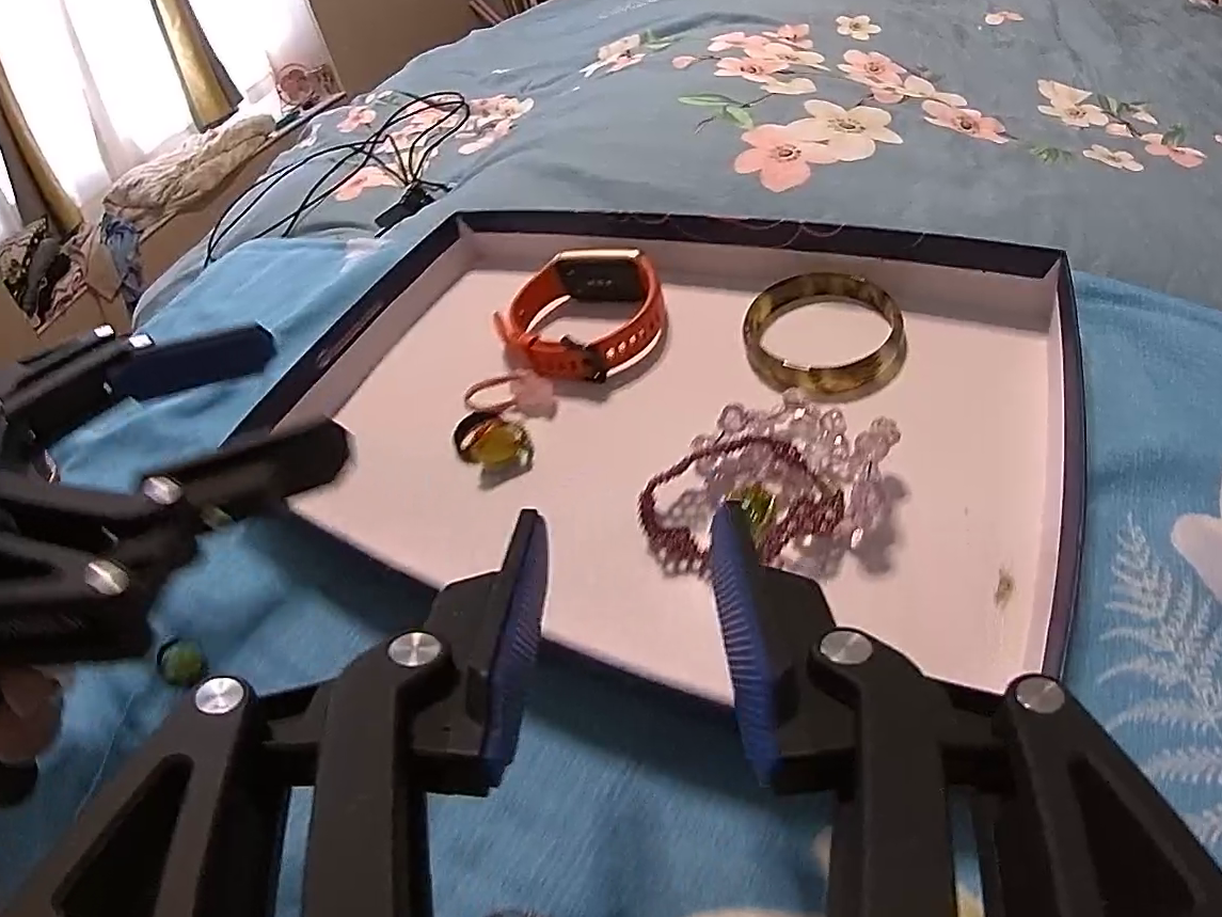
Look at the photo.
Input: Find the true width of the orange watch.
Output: 6.7cm.
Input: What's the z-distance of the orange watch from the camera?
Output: 28.9cm.
